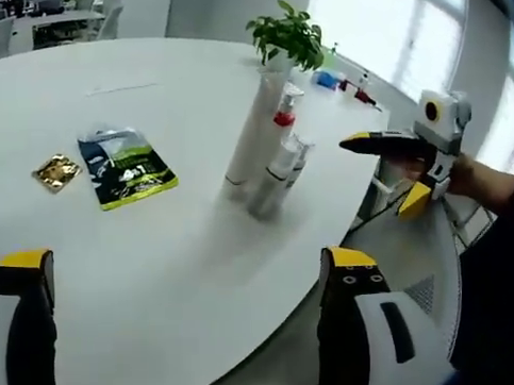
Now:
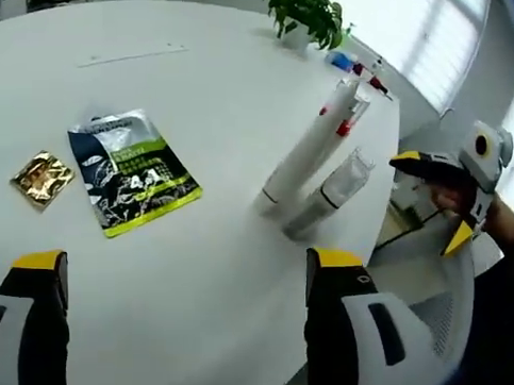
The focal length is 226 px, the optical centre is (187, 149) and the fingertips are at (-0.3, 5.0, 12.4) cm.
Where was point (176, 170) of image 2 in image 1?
[158, 166]
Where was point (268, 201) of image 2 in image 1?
[230, 184]
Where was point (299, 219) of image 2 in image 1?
[257, 196]
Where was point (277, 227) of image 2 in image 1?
[242, 206]
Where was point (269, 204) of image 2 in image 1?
[232, 187]
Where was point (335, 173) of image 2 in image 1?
[276, 152]
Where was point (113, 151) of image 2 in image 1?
[112, 153]
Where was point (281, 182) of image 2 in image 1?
[236, 167]
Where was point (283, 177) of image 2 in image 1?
[236, 160]
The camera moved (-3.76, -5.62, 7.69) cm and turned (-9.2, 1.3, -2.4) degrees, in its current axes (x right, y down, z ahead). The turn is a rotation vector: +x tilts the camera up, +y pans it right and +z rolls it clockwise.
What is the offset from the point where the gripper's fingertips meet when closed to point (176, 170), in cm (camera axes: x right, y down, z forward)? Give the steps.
Same point in image 1: (158, 166)
Lens distortion: small
With the camera's turn undone = (158, 166) rotated by (9.2, -1.3, 2.4) degrees = (153, 128)
Parallax in y = 128 − 170 = -42 px
Pixels from centre = 128 − 149 = -21 px
Depth = (focal length × move down − pixels from centre × move ahead) / parallax = (226 × (-5.62) − (-21) × 7.69) / (-42) = (-1270.12 − (-161.49)) / (-42) = -1108.63 / (-42) = 26.4 cm
Right of the camera = (x − centre x) × depth / focal length = (176 − 187) × 26.4 / 226 = -1.3 cm
Down from the camera = (y − centre y) × depth / focal length = (170 − 149) × 26.4 / 226 = 2.5 cm
From the fingertips = (right, down, depth) − fingertips = (-1.3, 2.5, 26.4) − (-0.3, 5.0, 12.4) = (-1.0, -2.5, 14.0) cm
Would closing now pinch that exact spot? no
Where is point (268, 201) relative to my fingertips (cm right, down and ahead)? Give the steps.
Same point in image 1: (230, 184)
Lens distortion: small
With the camera's turn undone = (230, 184) rotated by (9.2, -1.3, 2.4) degrees = (223, 149)
Parallax in y = 149 − 201 = -52 px
Pixels from centre = 149 − 149 = 0 px
Depth = (focal length × move down − pixels from centre × move ahead) / parallax = (226 × (-5.62) − 0 × 7.69) / (-52) = (-1270.12 − 0) / (-52) = -1270.12 / (-52) = 24.4 cm
Right of the camera ≈ 9.3 cm
Down from the camera ≈ 6.0 cm
From the fingertips = (right, down, depth) − fingertips = (9.3, 6.0, 24.4) − (-0.3, 5.0, 12.4) = (9.6, 1.0, 12.0) cm
Would closing now pinch that exact spot? no
